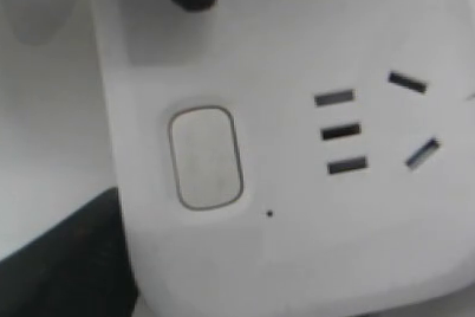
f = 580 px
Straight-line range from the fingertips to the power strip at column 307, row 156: 2.8 centimetres.
